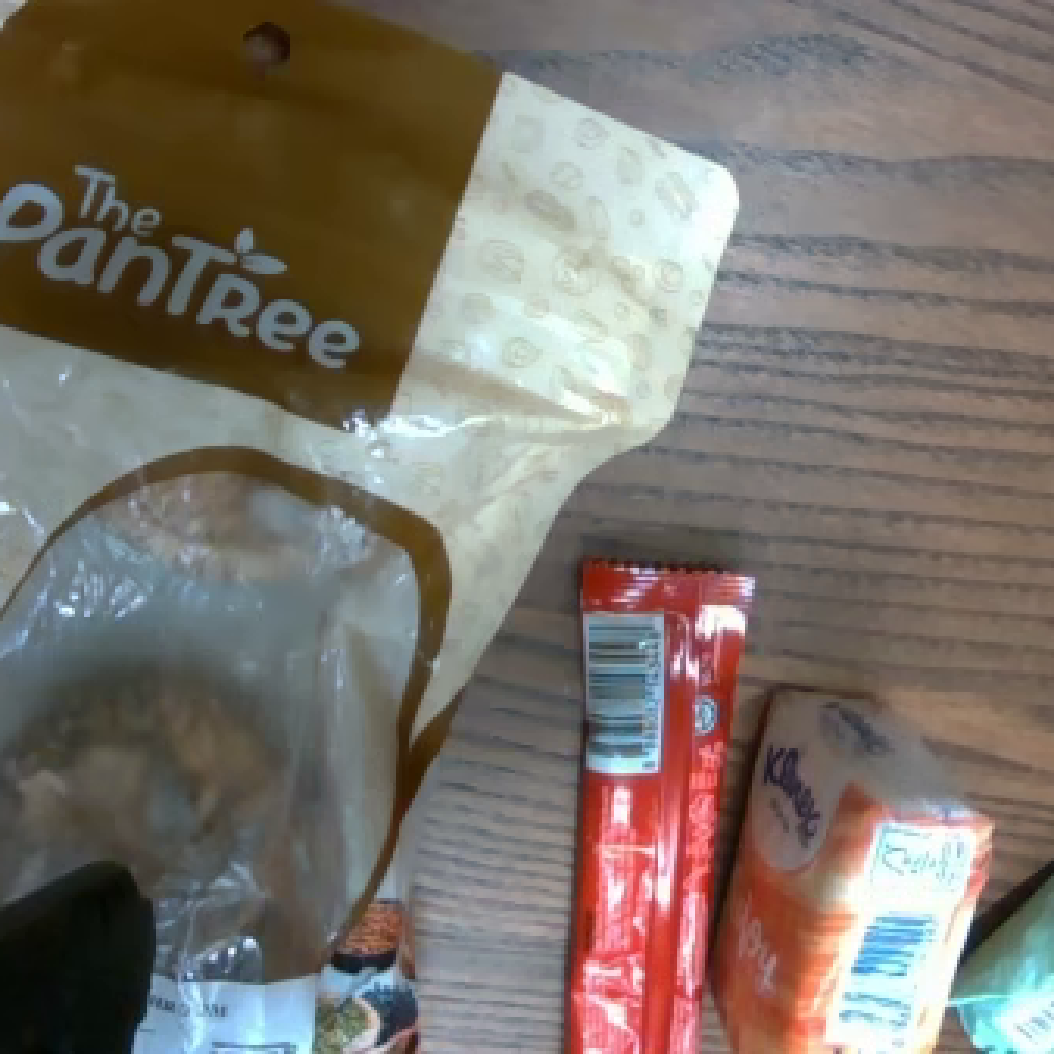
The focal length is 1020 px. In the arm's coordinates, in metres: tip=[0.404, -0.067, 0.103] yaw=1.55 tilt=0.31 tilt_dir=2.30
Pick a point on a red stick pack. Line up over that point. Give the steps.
Red stick pack: pixel (659, 612)
Spot straight below the gripper: (533, 603)
Offset right in the image: about 0.024 m
Offset up in the image: about -0.001 m
Image right, in the arm's axes = (cos(yaw), sin(yaw)) = (cos(1.55), sin(1.55)) = (0.021, 1.000)
Image up, in the arm's axes = (-sin(yaw), cos(yaw)) = (-1.000, 0.021)
Move = offset right * image right + offset up * image up = 0.024 * (0.021, 1.000) + (-0.001) * (-1.000, 0.021) = (0.002, 0.024) m
Target = tip + move = (0.404, -0.067) + (0.002, 0.024) = (0.406, -0.043) m
Distance to move = sqrt(0.002^2 + 0.024^2) = 0.024 m
Lined up before the move (within 0.02 m)? 0.024 >= 0.02, so no
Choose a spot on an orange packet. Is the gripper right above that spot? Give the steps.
Orange packet: pixel (862, 862)
Spot straight below the gripper: (533, 603)
Offset right in the image: about 0.050 m
Offset up in the image: about -0.034 m
Image right, in the arm's axes = (cos(yaw), sin(yaw)) = (cos(1.55), sin(1.55)) = (0.021, 1.000)
Image up, in the arm's axes = (-sin(yaw), cos(yaw)) = (-1.000, 0.021)
Move = offset right * image right + offset up * image up = 0.050 * (0.021, 1.000) + (-0.034) * (-1.000, 0.021) = (0.035, 0.049) m
Target = tip + move = (0.404, -0.067) + (0.035, 0.049) = (0.439, -0.018) m
Distance to move = sqrt(0.035^2 + 0.049^2) = 0.060 m
Lined up (within 0.02 m)? 0.060 >= 0.02, so no
